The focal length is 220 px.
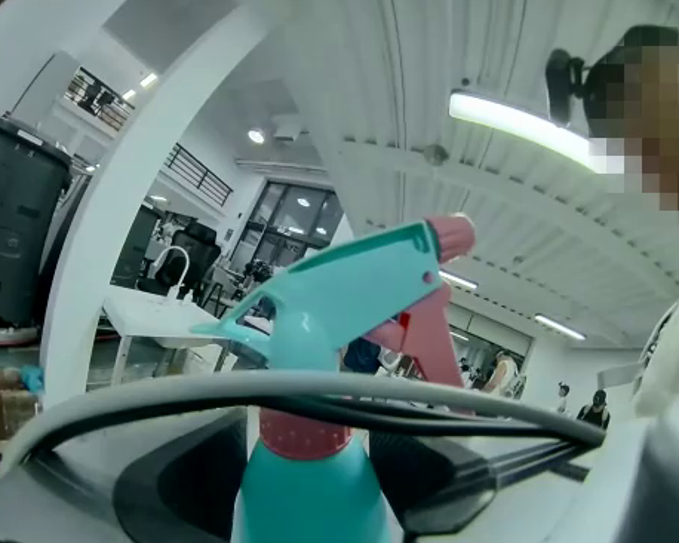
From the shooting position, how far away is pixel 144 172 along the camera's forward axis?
68.6cm

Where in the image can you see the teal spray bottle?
(315, 536)

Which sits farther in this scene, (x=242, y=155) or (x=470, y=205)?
(x=242, y=155)

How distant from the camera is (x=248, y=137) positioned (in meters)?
6.26

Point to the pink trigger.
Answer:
[426,328]

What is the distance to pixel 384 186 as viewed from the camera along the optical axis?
2.81 metres

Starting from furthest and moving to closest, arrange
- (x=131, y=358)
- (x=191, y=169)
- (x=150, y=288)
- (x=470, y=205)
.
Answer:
1. (x=191, y=169)
2. (x=470, y=205)
3. (x=150, y=288)
4. (x=131, y=358)

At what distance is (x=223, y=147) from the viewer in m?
6.63

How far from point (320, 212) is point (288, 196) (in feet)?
4.53

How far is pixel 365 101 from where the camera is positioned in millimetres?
1722

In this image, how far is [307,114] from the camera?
6.072ft

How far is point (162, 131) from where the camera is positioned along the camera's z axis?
69.3 centimetres

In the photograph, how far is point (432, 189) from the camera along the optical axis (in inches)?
97.91

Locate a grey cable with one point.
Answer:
(197, 393)

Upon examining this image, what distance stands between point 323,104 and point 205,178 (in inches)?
253.23

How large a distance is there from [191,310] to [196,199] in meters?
6.80

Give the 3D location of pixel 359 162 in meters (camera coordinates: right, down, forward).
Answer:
(0.248, -1.247, 2.507)

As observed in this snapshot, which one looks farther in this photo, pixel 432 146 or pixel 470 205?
pixel 470 205

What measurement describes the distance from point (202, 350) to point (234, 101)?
6421 millimetres

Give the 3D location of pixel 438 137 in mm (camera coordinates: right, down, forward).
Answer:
(867, -1164, 1796)
